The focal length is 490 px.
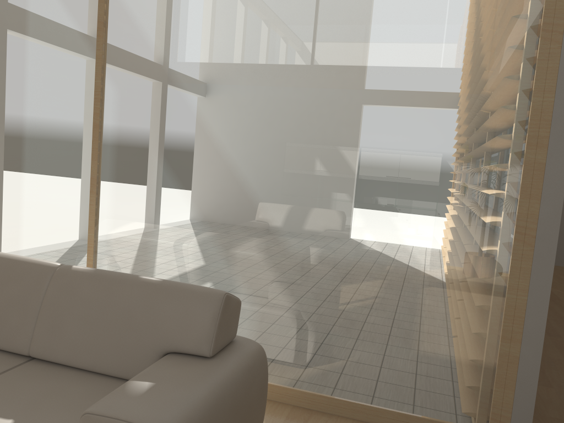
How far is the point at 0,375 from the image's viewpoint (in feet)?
6.89

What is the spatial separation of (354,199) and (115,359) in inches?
57.6

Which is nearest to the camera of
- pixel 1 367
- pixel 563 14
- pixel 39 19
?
pixel 1 367

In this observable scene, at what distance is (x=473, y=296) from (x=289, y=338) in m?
1.06

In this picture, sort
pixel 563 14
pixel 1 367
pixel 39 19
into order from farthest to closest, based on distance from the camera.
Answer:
pixel 39 19 > pixel 563 14 > pixel 1 367

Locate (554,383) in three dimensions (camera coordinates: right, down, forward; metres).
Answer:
(1.98, 1.25, 3.55)

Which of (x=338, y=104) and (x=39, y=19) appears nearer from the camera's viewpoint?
(x=338, y=104)

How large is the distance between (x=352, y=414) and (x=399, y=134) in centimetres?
160

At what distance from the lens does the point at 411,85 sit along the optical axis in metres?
2.59

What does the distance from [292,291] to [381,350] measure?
60cm

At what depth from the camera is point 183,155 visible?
3.01m

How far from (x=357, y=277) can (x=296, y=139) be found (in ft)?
2.81

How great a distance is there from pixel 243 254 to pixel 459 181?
50.7 inches

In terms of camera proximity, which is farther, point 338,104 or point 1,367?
point 338,104

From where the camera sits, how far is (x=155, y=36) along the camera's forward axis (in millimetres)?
3008

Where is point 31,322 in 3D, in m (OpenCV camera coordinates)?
(-1.17, 0.52, 2.29)

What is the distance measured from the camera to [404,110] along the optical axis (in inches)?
103

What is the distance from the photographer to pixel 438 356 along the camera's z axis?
2.64 meters

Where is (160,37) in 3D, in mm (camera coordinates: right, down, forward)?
(-746, -1070, 2999)

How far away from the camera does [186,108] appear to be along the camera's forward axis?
2981mm

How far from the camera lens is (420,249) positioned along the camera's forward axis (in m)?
2.63

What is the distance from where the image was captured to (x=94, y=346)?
2.17m

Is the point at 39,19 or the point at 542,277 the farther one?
the point at 39,19
